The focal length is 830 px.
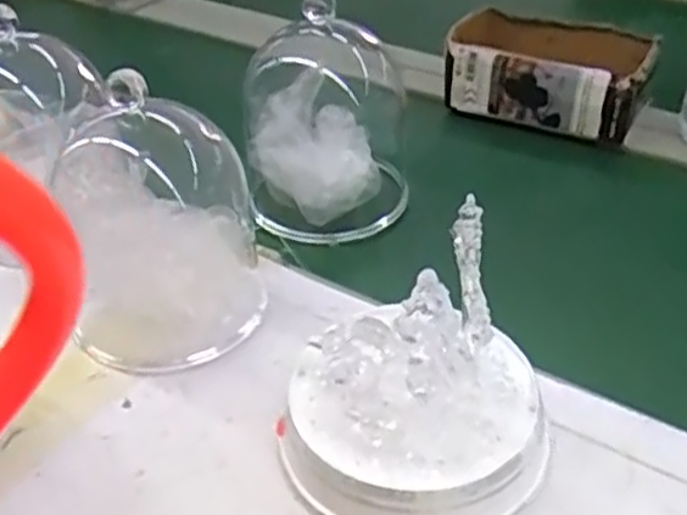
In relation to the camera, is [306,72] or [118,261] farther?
[306,72]

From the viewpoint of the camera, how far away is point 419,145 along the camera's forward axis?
0.780 metres

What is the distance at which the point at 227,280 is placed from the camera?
1.722 ft

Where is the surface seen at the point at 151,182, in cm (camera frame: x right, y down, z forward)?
(-11.7, -4.6, 50.2)

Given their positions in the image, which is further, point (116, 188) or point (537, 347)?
point (537, 347)

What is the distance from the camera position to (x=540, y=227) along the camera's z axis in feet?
2.580

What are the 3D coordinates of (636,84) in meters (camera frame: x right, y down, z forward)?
(0.249, -0.147, 0.705)

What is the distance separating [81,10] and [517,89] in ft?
1.774

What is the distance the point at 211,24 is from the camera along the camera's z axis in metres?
1.045

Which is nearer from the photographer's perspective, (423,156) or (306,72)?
(306,72)

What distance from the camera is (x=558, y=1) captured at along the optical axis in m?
1.123

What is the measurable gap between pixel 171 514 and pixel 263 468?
2.16 inches

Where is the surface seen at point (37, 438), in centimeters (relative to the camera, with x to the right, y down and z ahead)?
(-18.4, 10.9, 49.7)

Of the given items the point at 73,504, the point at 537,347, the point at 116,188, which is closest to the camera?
the point at 73,504

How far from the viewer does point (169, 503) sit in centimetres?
44.9

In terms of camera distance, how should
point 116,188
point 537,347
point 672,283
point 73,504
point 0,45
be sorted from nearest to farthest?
point 73,504
point 116,188
point 0,45
point 672,283
point 537,347

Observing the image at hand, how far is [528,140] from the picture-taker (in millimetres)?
769

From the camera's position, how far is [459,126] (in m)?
0.800

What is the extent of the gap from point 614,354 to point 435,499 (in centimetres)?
45.9

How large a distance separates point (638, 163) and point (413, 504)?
1.427ft

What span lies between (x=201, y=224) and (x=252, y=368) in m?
0.097

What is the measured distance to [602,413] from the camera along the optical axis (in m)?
0.489

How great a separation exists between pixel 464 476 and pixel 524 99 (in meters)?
0.426
